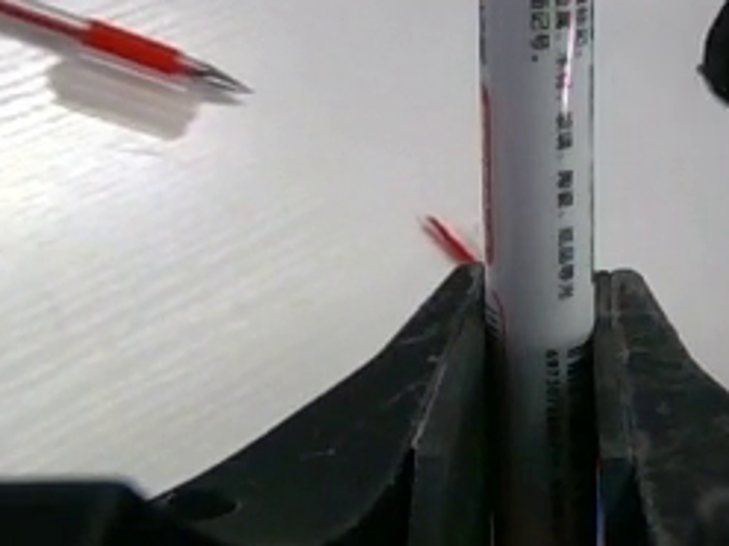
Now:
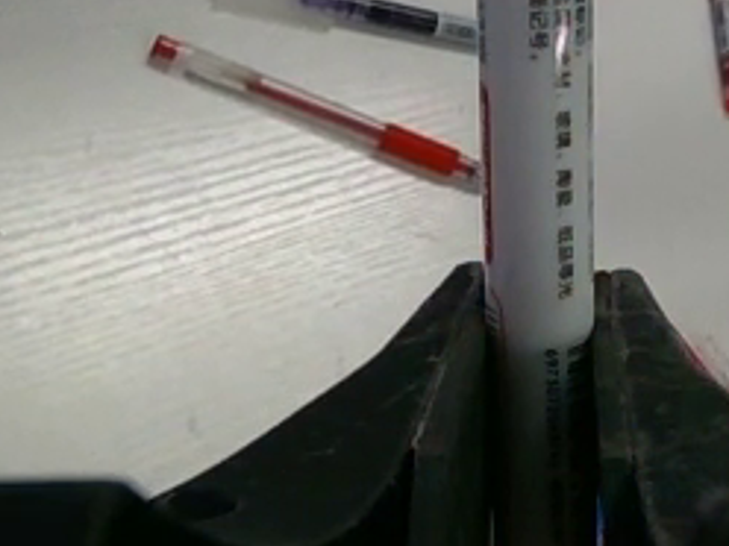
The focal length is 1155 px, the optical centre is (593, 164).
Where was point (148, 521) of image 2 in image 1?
on the gripper
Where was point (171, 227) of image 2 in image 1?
out of view
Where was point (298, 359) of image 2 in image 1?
[2, 314]
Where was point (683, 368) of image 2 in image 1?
on the gripper
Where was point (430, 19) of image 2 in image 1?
out of view
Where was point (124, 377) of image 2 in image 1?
out of view
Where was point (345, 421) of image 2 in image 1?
on the gripper
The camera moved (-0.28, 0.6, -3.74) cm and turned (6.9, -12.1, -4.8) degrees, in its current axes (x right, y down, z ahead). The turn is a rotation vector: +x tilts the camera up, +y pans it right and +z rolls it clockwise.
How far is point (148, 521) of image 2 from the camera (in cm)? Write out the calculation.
Same point in image 1: it moves with the camera, so can't triangulate
Depth by eye ≈ 4.0 cm
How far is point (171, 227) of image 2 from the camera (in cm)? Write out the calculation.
Same point in image 1: out of view, so can't triangulate
Depth by eye ≈ 36.9 cm
